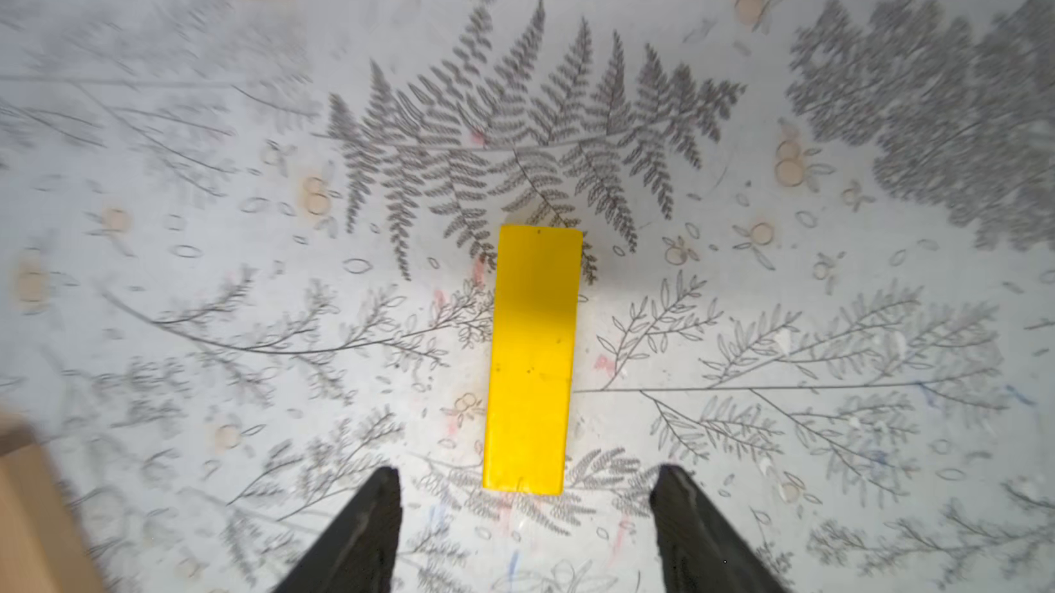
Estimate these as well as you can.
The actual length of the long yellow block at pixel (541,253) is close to 4 inches.
